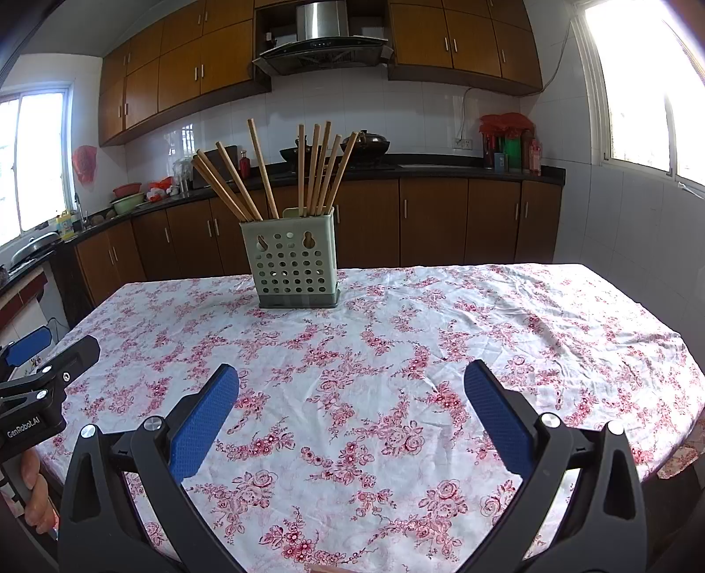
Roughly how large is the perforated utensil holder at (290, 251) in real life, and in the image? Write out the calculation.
True size ≈ 15.5 cm
Opposite edges: (285, 209), (294, 307)
Size in pixels = √((294 − 285)² + (307 − 209)²) = 98 px
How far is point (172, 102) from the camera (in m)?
1.29
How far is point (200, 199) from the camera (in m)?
1.44
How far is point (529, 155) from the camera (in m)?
1.40
